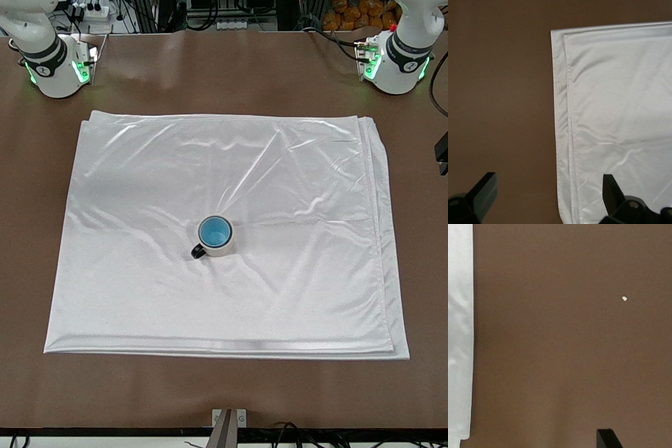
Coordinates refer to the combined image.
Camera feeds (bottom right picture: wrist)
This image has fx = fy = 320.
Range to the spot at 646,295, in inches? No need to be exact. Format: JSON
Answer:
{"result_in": 26}
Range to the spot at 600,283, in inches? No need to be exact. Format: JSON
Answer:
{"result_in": 25}
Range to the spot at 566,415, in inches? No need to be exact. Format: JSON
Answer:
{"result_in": 28}
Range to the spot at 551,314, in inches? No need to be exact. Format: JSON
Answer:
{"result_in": 25}
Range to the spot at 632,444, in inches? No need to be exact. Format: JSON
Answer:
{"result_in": 30}
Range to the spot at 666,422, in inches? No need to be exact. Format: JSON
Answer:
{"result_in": 30}
